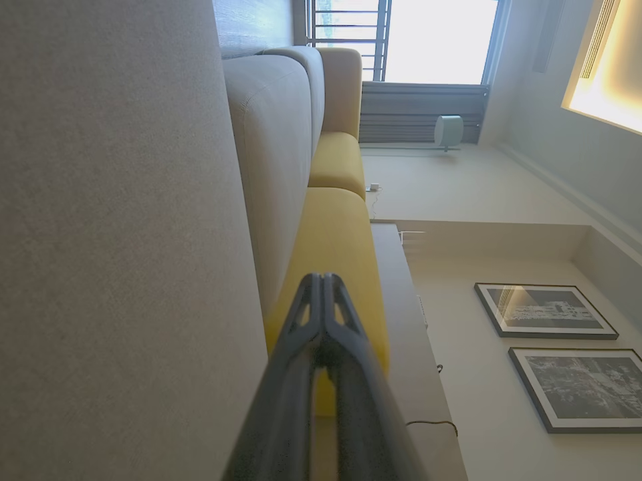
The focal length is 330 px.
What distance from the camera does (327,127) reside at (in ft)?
9.29

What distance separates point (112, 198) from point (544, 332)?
1.93 m

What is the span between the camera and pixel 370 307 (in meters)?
1.01

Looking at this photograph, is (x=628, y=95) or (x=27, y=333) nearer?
(x=27, y=333)

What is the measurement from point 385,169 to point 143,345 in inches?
116.79

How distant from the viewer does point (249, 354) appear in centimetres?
45.5

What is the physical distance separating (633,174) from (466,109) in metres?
1.95

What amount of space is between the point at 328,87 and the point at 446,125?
1249 millimetres

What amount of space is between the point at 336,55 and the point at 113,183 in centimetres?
284.8

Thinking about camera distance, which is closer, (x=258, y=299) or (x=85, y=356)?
(x=85, y=356)

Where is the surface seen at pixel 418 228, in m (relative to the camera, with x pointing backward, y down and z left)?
(-2.132, -0.076, -0.637)

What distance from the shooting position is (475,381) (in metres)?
1.38

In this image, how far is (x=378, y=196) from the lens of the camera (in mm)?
2488

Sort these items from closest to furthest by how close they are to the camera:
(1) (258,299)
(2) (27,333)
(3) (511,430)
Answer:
(2) (27,333)
(1) (258,299)
(3) (511,430)

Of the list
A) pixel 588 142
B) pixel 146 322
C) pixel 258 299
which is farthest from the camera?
pixel 588 142

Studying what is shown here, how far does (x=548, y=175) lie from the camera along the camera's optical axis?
9.198 feet

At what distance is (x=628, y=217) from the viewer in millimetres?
2050

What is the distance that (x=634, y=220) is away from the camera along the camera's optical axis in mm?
2003

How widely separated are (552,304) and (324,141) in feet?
6.07

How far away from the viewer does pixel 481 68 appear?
3.55m

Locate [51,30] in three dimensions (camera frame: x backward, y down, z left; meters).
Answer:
(-0.144, -0.096, 0.122)

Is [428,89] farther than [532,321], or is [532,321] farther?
[428,89]

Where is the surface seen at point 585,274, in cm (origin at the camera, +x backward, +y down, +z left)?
(-204.1, 21.5, -169.4)
